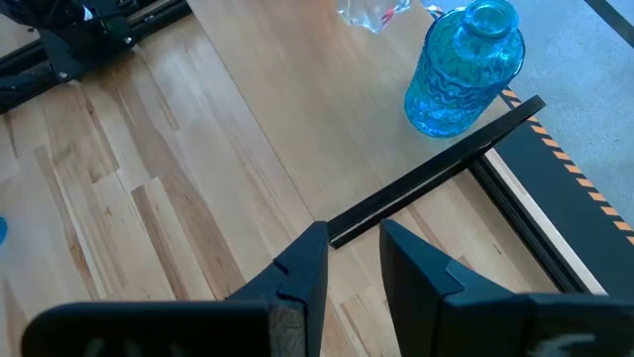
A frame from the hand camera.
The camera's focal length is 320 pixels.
By how much, and which way, is the blue vase at x=472, y=55 off to the side of the gripper? Answer: 0.078 m to the right.
In the image, to point at the blue vase at x=472, y=55, up or down for the end effector? Answer: Up.
How far does the hand need to go straight ahead to be even with the blue vase at x=472, y=55? Answer: Approx. 0.109 m.
